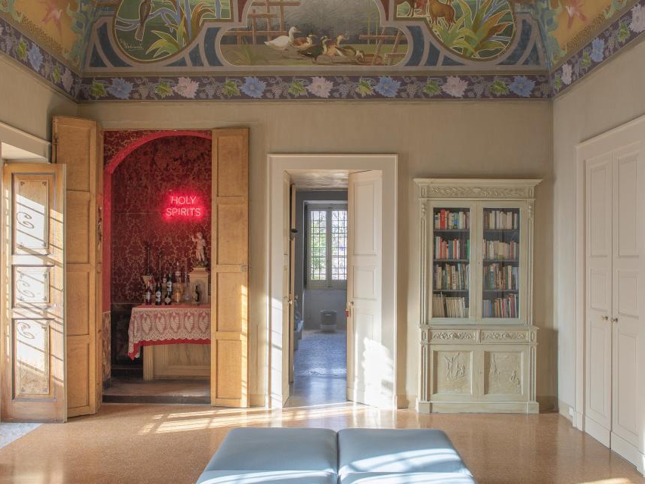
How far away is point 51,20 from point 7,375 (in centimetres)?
359

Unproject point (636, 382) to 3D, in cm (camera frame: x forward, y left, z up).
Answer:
(516, -257, -115)

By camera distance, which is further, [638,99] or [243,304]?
[243,304]

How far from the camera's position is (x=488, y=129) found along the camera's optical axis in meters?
7.09

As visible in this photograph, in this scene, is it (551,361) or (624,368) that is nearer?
(624,368)

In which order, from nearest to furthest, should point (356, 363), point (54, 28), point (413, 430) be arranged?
point (413, 430) < point (54, 28) < point (356, 363)

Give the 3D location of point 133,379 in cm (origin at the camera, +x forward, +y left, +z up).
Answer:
(819, 249, -181)

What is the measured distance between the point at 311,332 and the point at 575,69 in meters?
8.59

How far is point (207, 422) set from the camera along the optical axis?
6.38 meters

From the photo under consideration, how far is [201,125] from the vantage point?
7.08 m

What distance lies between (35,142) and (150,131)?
133cm

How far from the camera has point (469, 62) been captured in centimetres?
693

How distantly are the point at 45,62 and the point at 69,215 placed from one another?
1553 millimetres

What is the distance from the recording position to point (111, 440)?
5742 mm

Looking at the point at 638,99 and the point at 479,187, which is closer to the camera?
the point at 638,99

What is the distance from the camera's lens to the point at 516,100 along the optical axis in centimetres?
706

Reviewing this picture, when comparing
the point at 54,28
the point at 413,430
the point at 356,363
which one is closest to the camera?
the point at 413,430

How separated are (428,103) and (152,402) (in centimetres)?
465

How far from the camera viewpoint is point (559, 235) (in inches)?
272

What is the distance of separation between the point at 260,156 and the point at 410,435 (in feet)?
12.4

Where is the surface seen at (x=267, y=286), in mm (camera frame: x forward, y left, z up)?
(7038, 624, -508)

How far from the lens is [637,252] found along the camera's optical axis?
203 inches

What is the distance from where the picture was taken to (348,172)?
23.6ft
